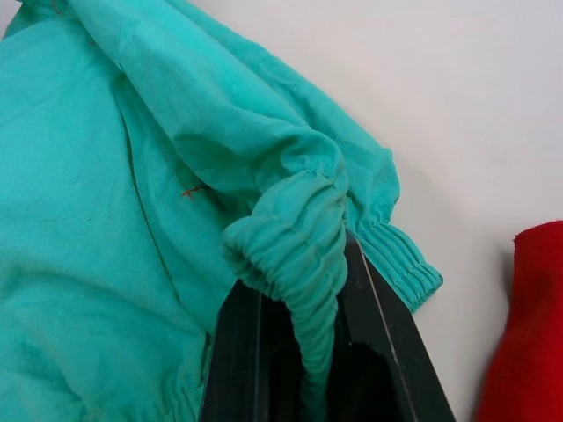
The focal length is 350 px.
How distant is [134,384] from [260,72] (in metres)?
0.11

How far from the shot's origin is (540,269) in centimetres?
10.4

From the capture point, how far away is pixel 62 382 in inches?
4.09

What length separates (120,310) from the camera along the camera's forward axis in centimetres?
11.2

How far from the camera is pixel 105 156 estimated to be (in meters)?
0.15

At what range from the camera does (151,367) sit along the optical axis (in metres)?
0.10

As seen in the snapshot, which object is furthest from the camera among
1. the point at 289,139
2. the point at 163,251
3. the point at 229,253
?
the point at 163,251

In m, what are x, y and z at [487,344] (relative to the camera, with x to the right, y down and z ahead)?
(0.063, 0.042, 0.105)

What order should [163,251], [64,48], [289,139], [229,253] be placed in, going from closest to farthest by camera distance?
[229,253] < [289,139] < [163,251] < [64,48]

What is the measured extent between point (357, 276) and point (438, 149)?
0.332ft

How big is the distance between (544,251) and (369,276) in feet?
0.24

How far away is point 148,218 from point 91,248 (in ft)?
0.07

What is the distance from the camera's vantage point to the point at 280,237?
58mm

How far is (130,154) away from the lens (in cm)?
14.4

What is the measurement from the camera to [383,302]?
62 millimetres

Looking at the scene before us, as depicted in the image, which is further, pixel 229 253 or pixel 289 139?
pixel 289 139

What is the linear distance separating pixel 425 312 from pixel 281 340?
0.239 ft

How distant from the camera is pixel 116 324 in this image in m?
0.11

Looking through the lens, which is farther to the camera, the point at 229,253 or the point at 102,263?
the point at 102,263

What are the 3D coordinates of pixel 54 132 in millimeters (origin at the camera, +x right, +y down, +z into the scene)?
(-103, -34, 155)

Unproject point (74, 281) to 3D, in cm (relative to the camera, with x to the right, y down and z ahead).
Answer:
(-7.2, 2.6, 11.9)

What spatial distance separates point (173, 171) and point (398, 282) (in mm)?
88

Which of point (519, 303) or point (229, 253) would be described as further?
point (519, 303)
